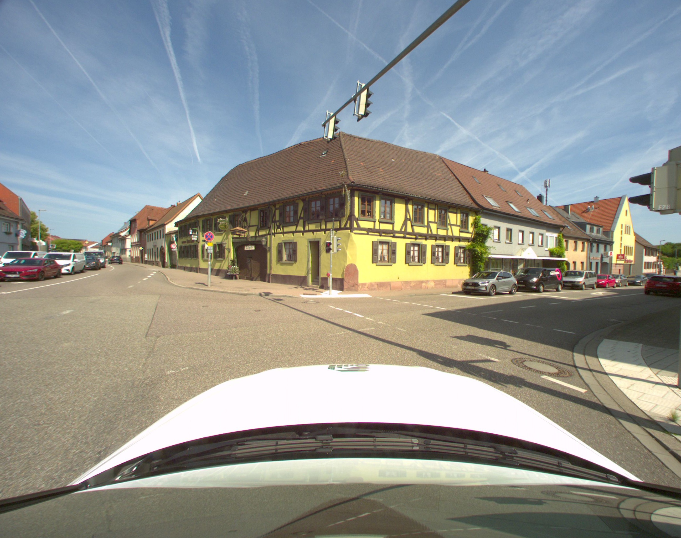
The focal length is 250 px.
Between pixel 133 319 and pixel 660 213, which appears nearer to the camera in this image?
pixel 660 213

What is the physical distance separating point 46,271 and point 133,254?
49775 mm

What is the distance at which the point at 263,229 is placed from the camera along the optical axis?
20.5 m

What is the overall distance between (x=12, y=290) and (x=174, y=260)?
27.0 metres

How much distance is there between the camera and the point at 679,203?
11.7 feet

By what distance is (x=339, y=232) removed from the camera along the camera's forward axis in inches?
632

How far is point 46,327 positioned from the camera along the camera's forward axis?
568 cm

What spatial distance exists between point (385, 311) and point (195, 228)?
24378 millimetres

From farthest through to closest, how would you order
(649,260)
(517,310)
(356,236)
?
(649,260) > (356,236) > (517,310)

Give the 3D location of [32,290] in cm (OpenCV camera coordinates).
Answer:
(-1458, 107, 1186)

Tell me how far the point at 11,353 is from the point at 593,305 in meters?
19.1

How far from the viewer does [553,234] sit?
2752cm

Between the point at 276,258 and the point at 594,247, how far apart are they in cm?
3910

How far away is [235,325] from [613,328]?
32.5 feet

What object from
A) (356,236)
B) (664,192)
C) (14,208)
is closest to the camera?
(664,192)

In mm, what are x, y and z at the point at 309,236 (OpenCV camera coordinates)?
(-2482, -2131, 17513)

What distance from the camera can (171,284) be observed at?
1713 cm

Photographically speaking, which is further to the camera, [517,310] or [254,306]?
[517,310]

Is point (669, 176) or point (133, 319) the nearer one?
point (669, 176)

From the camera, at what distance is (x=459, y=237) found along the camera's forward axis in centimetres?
1987

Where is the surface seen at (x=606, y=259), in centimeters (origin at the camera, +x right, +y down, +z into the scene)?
(3476, -102, 3389)

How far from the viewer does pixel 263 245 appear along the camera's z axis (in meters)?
21.0

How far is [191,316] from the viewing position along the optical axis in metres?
7.33
